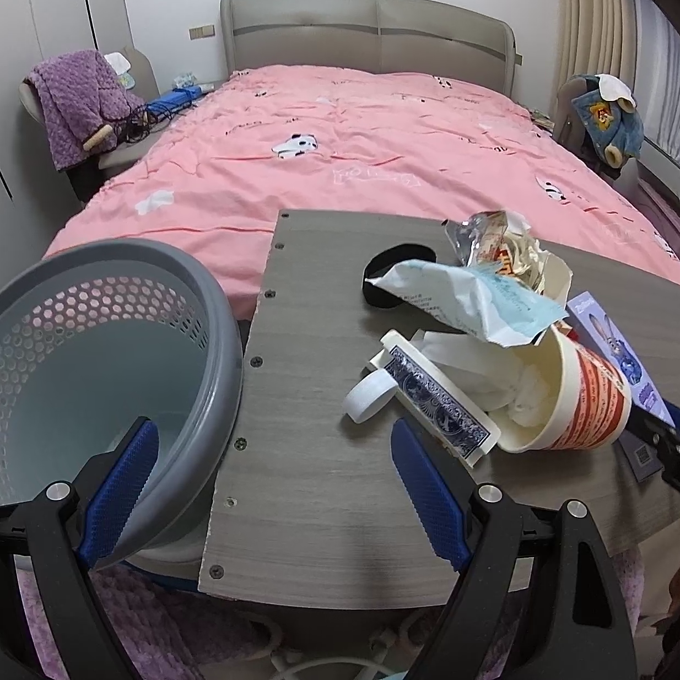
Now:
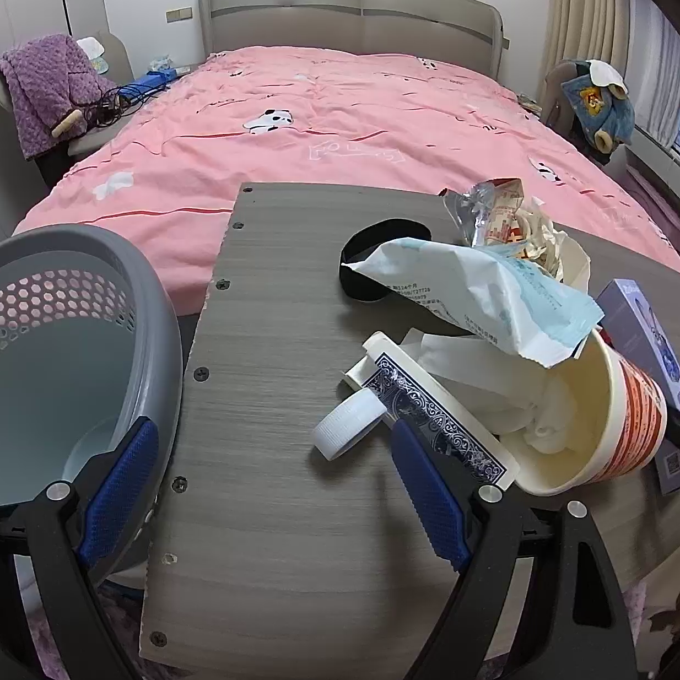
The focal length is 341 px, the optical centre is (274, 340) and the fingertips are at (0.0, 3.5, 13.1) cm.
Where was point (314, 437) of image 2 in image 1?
[345, 406]
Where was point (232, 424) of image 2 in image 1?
[281, 398]
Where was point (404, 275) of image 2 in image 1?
[412, 288]
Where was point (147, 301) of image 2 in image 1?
[215, 304]
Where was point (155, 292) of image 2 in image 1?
[221, 297]
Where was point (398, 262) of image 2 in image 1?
[407, 278]
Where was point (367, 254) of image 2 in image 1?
[384, 272]
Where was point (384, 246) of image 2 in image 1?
[397, 266]
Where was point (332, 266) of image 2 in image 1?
[357, 281]
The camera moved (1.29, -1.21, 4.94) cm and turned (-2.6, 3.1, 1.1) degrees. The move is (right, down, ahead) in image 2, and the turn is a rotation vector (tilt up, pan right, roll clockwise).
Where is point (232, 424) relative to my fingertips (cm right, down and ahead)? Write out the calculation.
Match in image 1: (281, 398)
Lens distortion: small
Corrected for the turn = (281, 398) rotated by (2.6, -3.1, -1.1) degrees = (264, 382)
Disparity in y = 382 − 424 = -42 px
Pixels from centre = 382 − 340 = 42 px
Depth = (focal length × move down − pixels from centre × move ahead) ÷ disparity = (341 × (-1.21) − 42 × 4.94) ÷ (-42) = (-412.61 − 207.48) ÷ (-42) = -620.09 ÷ (-42) = 14.8 cm
Right of the camera = (x − centre x) × depth ÷ focal length = (232 − 274) × 14.8 ÷ 341 = -1.8 cm
Down from the camera = (y − centre y) × depth ÷ focal length = (424 − 340) × 14.8 ÷ 341 = 3.6 cm
From the fingertips = (right, down, depth) − fingertips = (-1.8, 3.6, 14.8) − (0.0, 3.5, 13.1) = (-1.8, 0.1, 1.7) cm
Would the fingertips close on that exact spot? no
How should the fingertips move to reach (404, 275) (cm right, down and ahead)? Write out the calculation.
Match in image 1: (412, 288)
Lens distortion: too large to triangulate
Depth ≈ 13.9 cm
Right of the camera ≈ 5.7 cm
Down from the camera ≈ -2.9 cm
From the fingertips = (right, down, depth) − fingertips = (5.7, -2.9, 13.9) − (0.0, 3.5, 13.1) = (5.7, -6.4, 0.8) cm
Would the fingertips close on that exact spot? no
